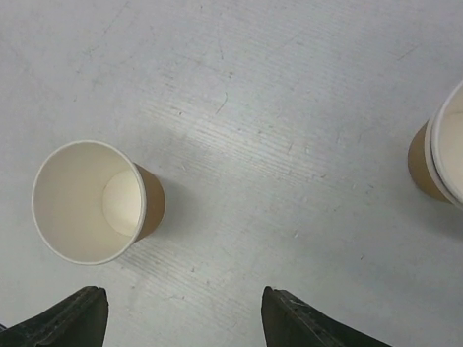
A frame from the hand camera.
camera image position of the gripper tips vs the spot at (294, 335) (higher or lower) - Higher.
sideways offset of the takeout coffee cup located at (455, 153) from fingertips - 20.0 cm right.
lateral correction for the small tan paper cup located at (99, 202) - 7.7 cm left.
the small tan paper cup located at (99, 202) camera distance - 36.1 cm.
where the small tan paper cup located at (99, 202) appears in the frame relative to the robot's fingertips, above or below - Above.
